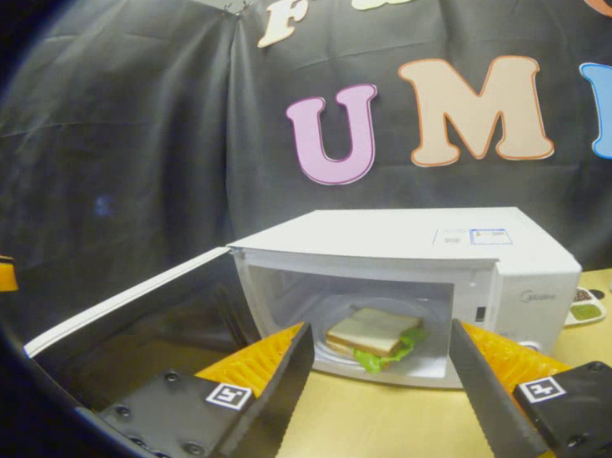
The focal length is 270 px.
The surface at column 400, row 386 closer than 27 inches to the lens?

Yes.

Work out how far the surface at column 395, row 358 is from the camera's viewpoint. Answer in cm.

30.1 centimeters.

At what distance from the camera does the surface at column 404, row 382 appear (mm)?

308 millimeters.

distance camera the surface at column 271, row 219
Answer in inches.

36.7 inches.

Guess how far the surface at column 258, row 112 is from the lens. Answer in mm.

861 millimeters.

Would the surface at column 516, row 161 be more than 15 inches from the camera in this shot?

Yes.

